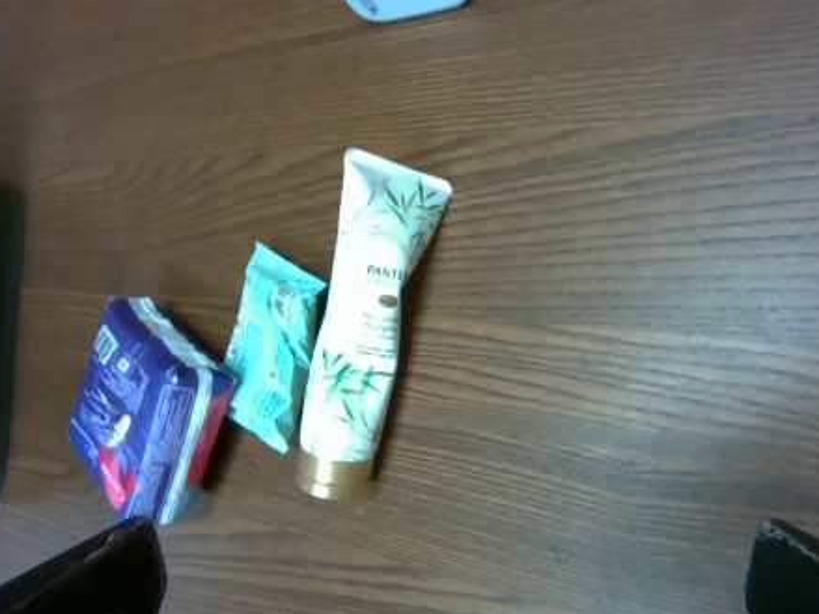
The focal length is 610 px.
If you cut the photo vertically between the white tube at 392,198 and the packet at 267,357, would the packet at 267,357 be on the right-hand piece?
no
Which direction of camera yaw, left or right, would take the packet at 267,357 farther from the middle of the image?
right
